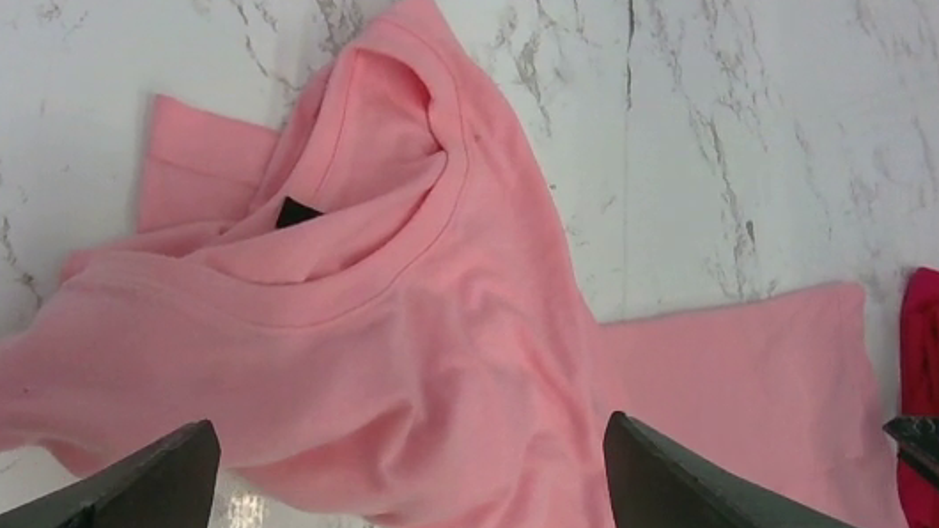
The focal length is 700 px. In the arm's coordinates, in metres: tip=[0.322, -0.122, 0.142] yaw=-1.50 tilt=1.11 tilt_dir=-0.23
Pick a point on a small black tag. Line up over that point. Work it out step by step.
Small black tag: pixel (293, 211)
Spot straight below the gripper: (277, 444)
Error right in the picture ~ 0.013 m
Error up in the picture ~ 0.088 m
Picture right, in the arm's axes = (cos(yaw), sin(yaw)) = (cos(-1.50), sin(-1.50)) = (0.071, -0.997)
Picture up, in the arm's axes = (-sin(yaw), cos(yaw)) = (0.997, 0.071)
Move = error right * picture right + error up * picture up = 0.013 * (0.071, -0.997) + 0.088 * (0.997, 0.071) = (0.089, -0.007) m
Goal = tip + move = (0.322, -0.122) + (0.089, -0.007) = (0.411, -0.129) m
Length of the move = sqrt(0.089**2 + (-0.007)**2) = 0.089 m
Lined up to begin with (within 0.02 m)? 0.089 >= 0.02, so no
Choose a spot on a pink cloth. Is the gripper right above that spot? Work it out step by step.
Pink cloth: pixel (395, 358)
Spot straight below the gripper: (277, 444)
Error right in the picture ~ 0.050 m
Error up in the picture ~ 0.033 m
Picture right, in the arm's axes = (cos(yaw), sin(yaw)) = (cos(-1.50), sin(-1.50)) = (0.071, -0.997)
Picture up, in the arm's axes = (-sin(yaw), cos(yaw)) = (0.997, 0.071)
Move = error right * picture right + error up * picture up = 0.050 * (0.071, -0.997) + 0.033 * (0.997, 0.071) = (0.036, -0.048) m
Goal = tip + move = (0.322, -0.122) + (0.036, -0.048) = (0.358, -0.170) m
Length of the move = sqrt(0.036**2 + (-0.048)**2) = 0.060 m
Lined up (within 0.02 m)? 0.060 >= 0.02, so no
